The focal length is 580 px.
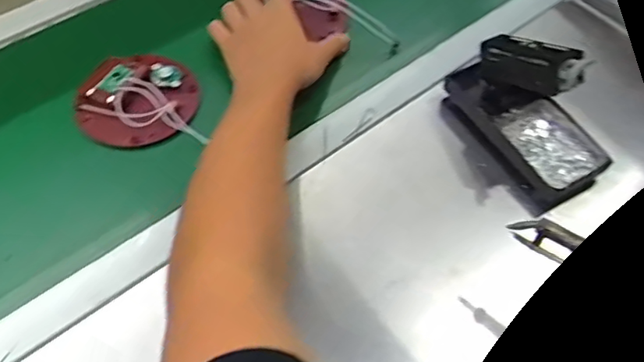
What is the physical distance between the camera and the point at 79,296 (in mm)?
474

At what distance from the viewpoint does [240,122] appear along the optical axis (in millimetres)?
484

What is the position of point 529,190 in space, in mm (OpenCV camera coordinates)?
(195, 9, 545)

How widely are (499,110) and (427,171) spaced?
9.7 cm

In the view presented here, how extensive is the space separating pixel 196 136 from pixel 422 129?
226 mm

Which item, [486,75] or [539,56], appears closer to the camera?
[539,56]

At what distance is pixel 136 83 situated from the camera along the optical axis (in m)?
0.574

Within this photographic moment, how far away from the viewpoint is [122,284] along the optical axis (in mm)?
476

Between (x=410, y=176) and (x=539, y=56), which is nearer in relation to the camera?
(x=539, y=56)

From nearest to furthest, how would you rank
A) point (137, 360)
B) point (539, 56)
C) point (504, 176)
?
point (137, 360)
point (539, 56)
point (504, 176)

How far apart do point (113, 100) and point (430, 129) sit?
0.319 metres

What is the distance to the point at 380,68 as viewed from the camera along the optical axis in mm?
654

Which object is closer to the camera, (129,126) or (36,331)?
(36,331)

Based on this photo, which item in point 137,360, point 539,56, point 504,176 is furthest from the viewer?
point 504,176

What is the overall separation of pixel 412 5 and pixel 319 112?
38.0 centimetres

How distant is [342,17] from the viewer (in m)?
0.616

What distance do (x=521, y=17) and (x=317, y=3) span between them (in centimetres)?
24.7

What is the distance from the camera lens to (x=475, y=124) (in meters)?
0.578

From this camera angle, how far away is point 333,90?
0.658m

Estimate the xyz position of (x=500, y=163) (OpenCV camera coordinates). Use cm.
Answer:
(17.3, -1.7, 56.1)

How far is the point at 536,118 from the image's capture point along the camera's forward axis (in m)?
0.574

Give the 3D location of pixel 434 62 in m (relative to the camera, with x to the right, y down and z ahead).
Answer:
(0.118, -0.124, 0.606)

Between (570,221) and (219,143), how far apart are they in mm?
536
